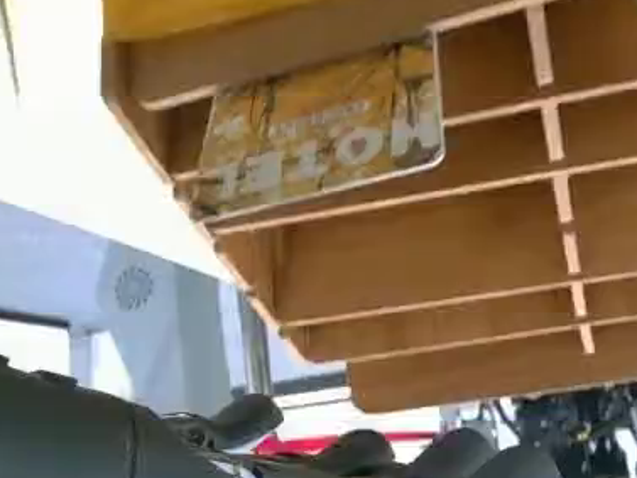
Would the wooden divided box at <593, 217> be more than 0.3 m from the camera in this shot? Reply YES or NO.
NO.

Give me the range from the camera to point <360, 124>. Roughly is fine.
0.15 m.

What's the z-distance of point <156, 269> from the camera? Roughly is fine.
1.57 m.

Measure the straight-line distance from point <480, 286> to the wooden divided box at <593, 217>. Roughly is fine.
0.04 m.

